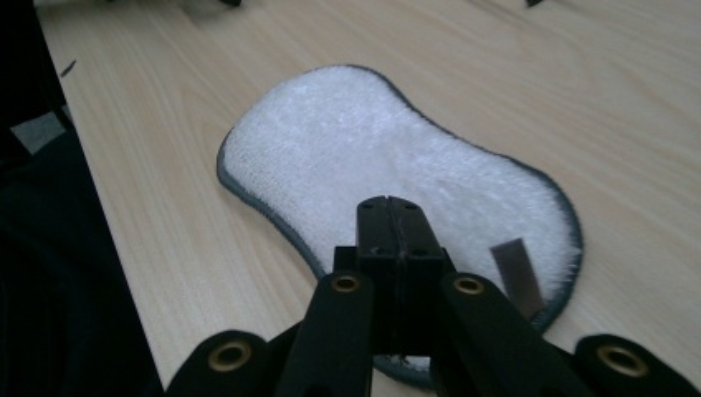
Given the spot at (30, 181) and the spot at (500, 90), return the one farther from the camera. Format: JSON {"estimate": "spot at (30, 181)"}
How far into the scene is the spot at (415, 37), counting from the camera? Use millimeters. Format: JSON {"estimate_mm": 222}
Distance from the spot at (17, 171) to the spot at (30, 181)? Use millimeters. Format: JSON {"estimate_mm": 27}
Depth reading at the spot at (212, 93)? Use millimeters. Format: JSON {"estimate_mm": 224}
